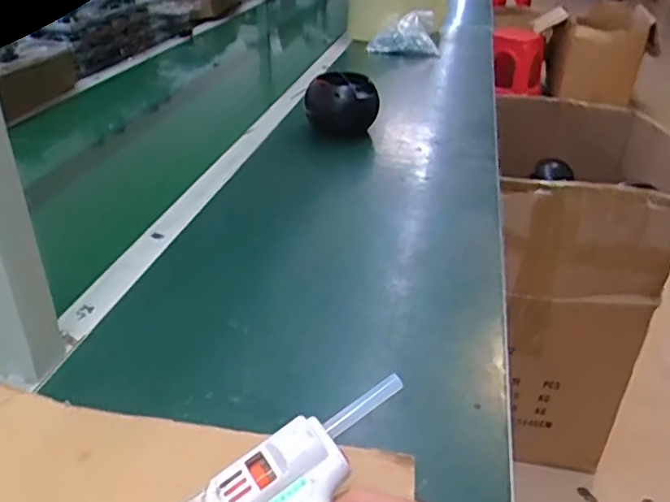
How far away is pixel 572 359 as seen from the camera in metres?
1.168

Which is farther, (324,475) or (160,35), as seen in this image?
(160,35)

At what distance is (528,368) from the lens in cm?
120.0

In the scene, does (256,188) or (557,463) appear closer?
(256,188)

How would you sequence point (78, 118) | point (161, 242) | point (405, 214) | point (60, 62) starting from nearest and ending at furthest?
point (161, 242)
point (405, 214)
point (60, 62)
point (78, 118)

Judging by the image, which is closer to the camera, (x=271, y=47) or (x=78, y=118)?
(x=78, y=118)

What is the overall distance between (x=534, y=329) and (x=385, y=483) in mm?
795

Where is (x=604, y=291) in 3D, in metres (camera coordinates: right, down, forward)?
(0.493, 0.074, 1.084)

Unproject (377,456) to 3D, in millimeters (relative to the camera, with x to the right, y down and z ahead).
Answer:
(32, 155, 447)

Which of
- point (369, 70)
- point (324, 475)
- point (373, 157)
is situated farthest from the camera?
point (369, 70)

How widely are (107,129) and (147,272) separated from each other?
85.4 cm

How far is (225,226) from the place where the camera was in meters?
0.770

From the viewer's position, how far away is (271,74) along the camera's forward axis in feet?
7.694

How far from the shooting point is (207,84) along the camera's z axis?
190.1 cm

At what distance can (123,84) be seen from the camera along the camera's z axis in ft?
4.618

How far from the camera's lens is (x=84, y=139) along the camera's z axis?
1314 mm

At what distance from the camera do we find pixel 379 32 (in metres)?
1.612

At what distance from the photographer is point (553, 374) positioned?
1189 millimetres

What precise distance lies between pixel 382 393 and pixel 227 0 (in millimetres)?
1717

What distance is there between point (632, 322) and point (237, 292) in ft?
2.619

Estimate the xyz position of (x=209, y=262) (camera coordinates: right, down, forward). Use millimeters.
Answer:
(-150, 14, 711)

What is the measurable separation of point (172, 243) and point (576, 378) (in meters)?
0.868

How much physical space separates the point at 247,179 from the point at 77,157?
62.3 cm
